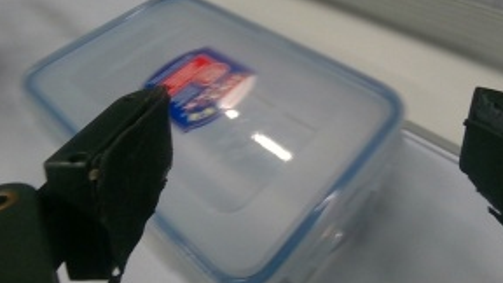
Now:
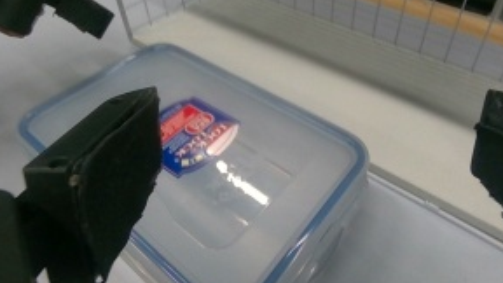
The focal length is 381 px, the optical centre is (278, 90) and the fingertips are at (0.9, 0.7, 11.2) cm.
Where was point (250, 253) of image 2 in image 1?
[264, 217]
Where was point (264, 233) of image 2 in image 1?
[281, 194]
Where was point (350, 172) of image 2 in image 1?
[383, 127]
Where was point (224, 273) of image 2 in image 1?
[233, 239]
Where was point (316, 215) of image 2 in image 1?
[342, 176]
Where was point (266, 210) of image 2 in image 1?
[284, 169]
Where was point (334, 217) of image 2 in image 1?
[363, 179]
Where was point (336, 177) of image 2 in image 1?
[366, 133]
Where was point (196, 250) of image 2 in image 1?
[202, 214]
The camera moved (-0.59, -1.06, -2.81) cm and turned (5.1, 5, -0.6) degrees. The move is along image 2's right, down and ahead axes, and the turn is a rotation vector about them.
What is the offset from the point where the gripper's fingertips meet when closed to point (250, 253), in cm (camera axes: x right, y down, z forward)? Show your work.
Same point in image 1: (264, 217)
Lens distortion: small
Corrected for the turn = (264, 217) rotated by (-5.1, -5, 0.6) degrees = (228, 257)
Shift in x = 228 - 250 = -22 px
Pixels from centre = 228 - 278 = -50 px
Depth = (focal length * move right - pixels from centre * move ahead) / shift = (381 * (-0.59) - (-50) * (-2.81)) / (-22) = (-224.79 - 140.5) / (-22) = -365.29 / (-22) = 16.6 cm
Right of the camera = (x - centre x) * depth / focal length = (250 - 278) * 16.6 / 381 = -1.2 cm
Down from the camera = (y - centre y) * depth / focal length = (253 - 90) * 16.6 / 381 = 7.1 cm
Offset = (right, down, depth) - fingertips = (-1.2, 7.1, 16.6) - (0.9, 0.7, 11.2) = (-2.1, 6.4, 5.4) cm
If I closed now, would that point be between the fingertips? no
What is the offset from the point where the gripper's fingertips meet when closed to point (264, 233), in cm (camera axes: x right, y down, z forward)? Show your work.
Same point in image 1: (281, 194)
Lens distortion: small
Corrected for the turn = (281, 194) rotated by (-5.1, -5, 0.6) degrees = (246, 232)
Shift in x = 246 - 264 = -18 px
Pixels from centre = 246 - 278 = -32 px
Depth = (focal length * move right - pixels from centre * move ahead) / shift = (381 * (-0.59) - (-32) * (-2.81)) / (-18) = (-224.79 - 89.92) / (-18) = -314.71 / (-18) = 17.5 cm
Right of the camera = (x - centre x) * depth / focal length = (264 - 278) * 17.5 / 381 = -0.6 cm
Down from the camera = (y - centre y) * depth / focal length = (233 - 90) * 17.5 / 381 = 6.6 cm
Offset = (right, down, depth) - fingertips = (-0.6, 6.6, 17.5) - (0.9, 0.7, 11.2) = (-1.5, 5.9, 6.3) cm
If I closed now, would that point be between the fingertips? no
